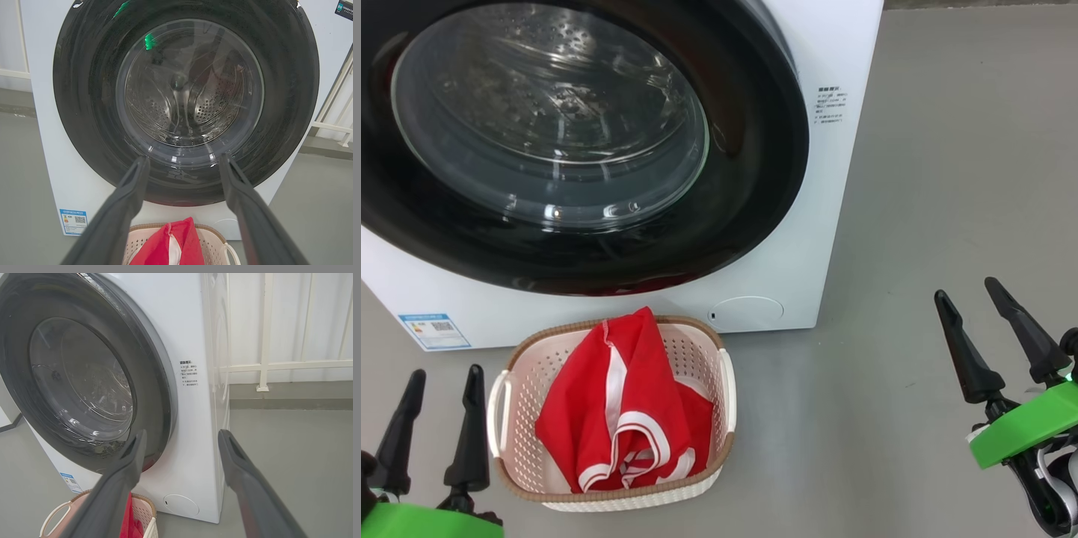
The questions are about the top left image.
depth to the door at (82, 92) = 303 mm.
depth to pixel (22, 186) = 675 mm.
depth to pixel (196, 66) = 337 mm.
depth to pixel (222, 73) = 341 mm.
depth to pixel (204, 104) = 381 mm.
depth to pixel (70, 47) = 263 mm.
